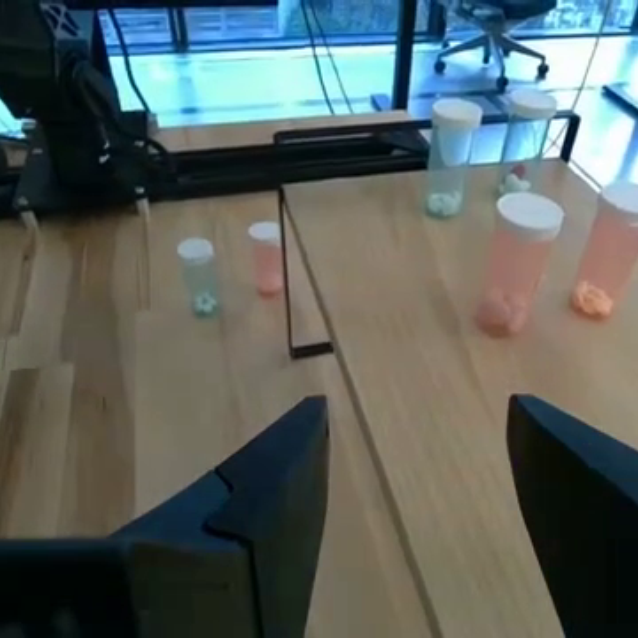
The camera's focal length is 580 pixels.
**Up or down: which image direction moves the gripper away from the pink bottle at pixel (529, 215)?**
Down.

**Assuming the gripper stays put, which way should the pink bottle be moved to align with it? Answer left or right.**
Left.

